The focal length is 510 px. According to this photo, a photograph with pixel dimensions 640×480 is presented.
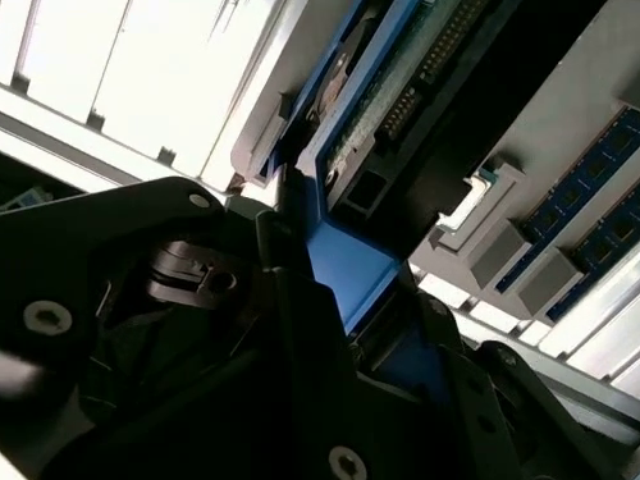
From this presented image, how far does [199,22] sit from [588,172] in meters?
0.202

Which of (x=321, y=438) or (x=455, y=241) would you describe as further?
(x=455, y=241)

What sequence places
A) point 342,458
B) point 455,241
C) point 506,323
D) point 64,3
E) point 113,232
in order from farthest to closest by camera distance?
point 506,323, point 455,241, point 64,3, point 113,232, point 342,458

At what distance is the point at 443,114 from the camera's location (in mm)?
106

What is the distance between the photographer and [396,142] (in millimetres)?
114

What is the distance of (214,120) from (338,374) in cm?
20.5

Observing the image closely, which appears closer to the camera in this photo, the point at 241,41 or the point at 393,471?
the point at 393,471

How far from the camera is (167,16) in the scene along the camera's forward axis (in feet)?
0.771

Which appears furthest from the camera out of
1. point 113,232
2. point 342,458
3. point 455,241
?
point 455,241

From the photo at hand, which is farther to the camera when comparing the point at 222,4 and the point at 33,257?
the point at 222,4

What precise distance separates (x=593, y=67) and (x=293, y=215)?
7.48 inches

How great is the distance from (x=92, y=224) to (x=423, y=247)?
22.0cm

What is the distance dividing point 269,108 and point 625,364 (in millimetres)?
285

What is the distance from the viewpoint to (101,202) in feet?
0.307

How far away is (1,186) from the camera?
3.745 ft

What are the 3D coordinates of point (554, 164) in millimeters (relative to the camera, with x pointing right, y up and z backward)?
(120, 38, -266)

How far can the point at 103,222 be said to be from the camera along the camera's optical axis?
0.088 meters

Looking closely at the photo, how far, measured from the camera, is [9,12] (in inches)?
9.12

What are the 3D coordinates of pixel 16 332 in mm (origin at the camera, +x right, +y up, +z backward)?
(-39, -12, -61)

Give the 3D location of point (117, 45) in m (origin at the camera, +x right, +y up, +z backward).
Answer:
(-0.098, 0.094, -0.240)

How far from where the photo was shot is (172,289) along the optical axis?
0.106 m

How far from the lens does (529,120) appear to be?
0.255 m
